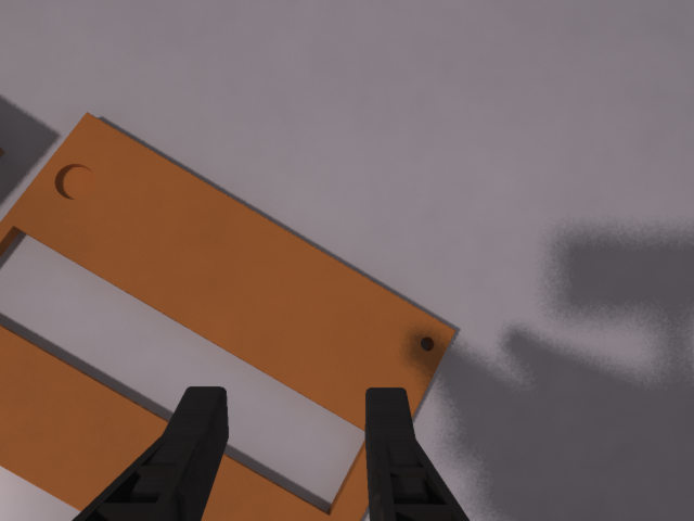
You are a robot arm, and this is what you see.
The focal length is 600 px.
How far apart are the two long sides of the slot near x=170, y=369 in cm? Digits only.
3.7

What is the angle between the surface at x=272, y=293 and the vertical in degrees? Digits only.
90

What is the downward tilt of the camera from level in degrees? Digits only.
74

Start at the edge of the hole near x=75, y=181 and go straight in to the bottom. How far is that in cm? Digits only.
0.4

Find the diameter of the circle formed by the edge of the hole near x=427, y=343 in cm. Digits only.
0.6

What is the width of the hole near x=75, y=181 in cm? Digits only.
1.7

